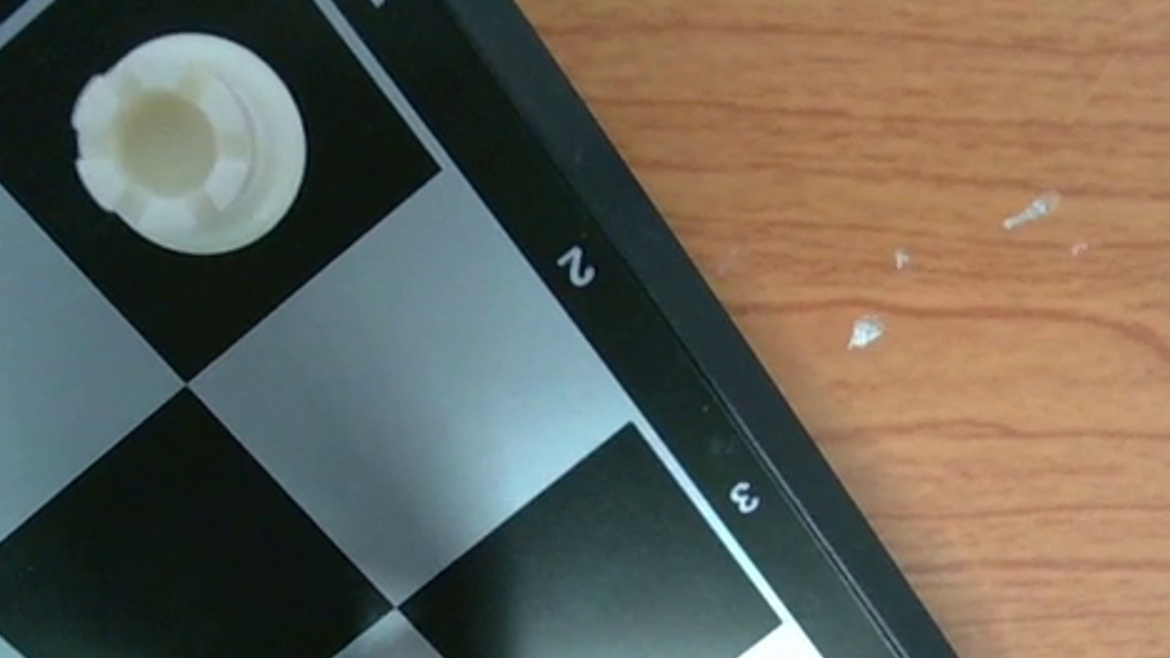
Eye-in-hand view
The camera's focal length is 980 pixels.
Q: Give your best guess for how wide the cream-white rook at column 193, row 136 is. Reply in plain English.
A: About 1.8 cm, judging by the image.
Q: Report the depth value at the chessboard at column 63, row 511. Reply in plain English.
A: It's 9.5 cm away.
